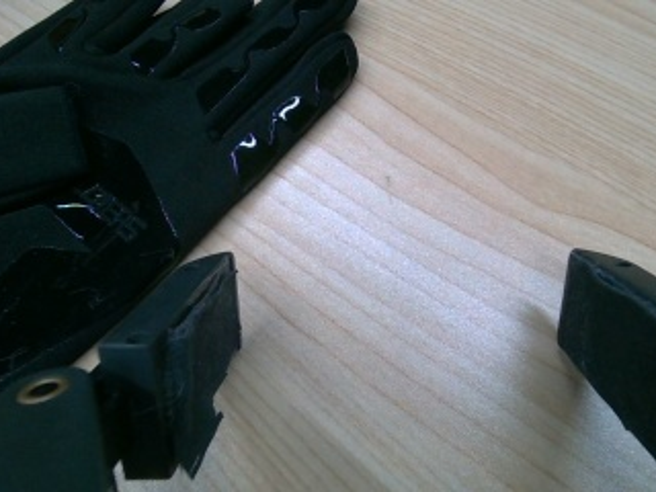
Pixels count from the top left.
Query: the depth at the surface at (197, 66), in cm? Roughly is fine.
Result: ~14cm
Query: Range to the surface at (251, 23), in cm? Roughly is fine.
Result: ~15cm
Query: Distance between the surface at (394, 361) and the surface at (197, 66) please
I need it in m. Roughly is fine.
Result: ~0.10m
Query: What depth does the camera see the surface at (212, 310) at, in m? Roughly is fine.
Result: ~0.08m
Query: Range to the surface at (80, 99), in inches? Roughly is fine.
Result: ~5in
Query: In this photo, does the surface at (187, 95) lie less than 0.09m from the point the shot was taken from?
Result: No
